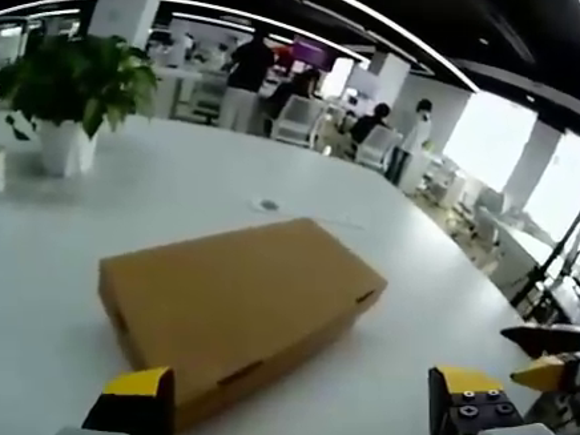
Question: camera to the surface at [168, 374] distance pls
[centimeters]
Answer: Around 10 centimeters.

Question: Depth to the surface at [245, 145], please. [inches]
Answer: I'd estimate 38 inches.

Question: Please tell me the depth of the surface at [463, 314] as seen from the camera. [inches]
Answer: 20 inches.

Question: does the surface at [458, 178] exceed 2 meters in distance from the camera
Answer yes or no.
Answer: yes

